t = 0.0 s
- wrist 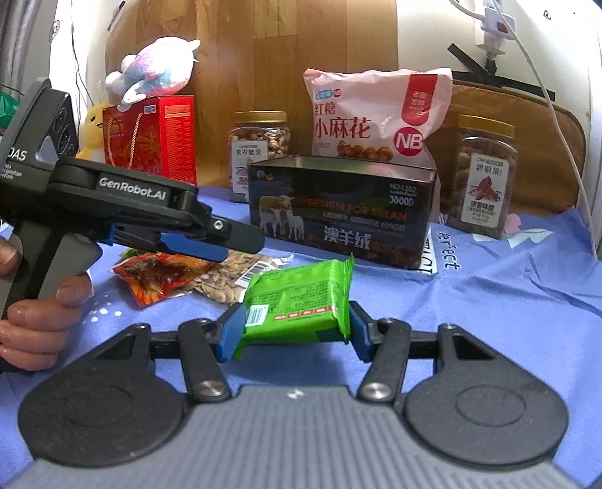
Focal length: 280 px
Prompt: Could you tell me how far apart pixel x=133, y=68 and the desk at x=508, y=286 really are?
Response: 632 millimetres or so.

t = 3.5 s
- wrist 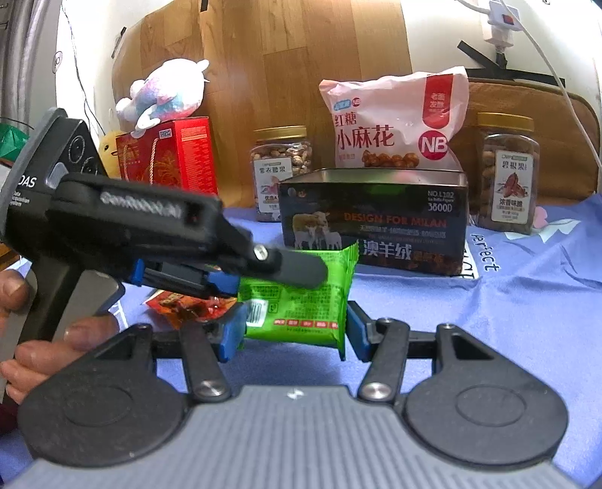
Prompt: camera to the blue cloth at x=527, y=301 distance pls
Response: I'd estimate 168 millimetres.

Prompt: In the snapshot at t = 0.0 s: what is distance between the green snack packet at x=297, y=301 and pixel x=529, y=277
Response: Somewhere around 258 millimetres.

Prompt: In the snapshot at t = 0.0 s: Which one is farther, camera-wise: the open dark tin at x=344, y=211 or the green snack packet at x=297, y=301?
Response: Probably the open dark tin.

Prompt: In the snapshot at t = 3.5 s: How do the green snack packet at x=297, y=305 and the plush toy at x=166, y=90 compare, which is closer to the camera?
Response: That's the green snack packet.

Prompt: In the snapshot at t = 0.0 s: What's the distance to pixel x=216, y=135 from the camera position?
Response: Somewhere near 546 millimetres.

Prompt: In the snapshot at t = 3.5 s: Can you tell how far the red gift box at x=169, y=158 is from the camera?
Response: The red gift box at x=169, y=158 sits about 456 millimetres away.

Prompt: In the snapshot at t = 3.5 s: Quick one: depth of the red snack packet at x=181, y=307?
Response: 217 millimetres or so.

